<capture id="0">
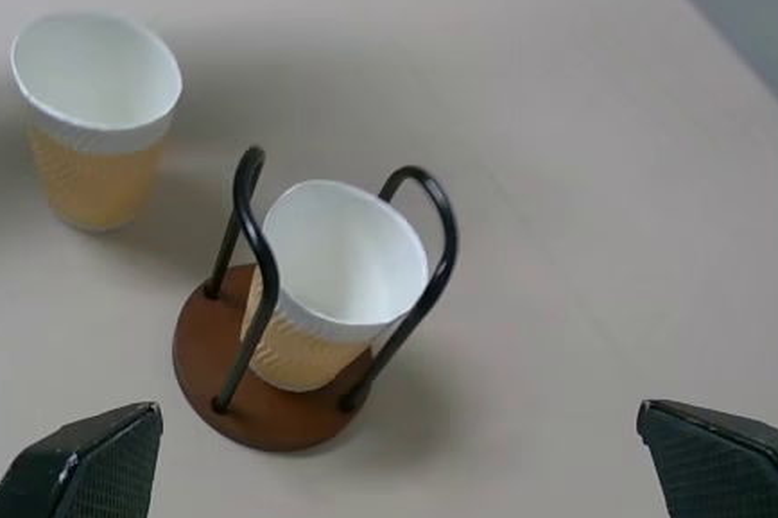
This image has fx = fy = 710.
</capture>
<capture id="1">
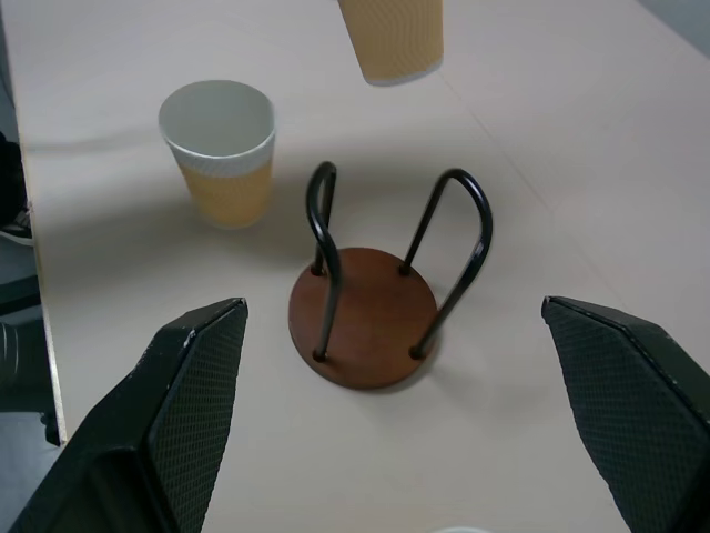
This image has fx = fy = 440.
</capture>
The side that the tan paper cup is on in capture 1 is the left.
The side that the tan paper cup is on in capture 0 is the left.
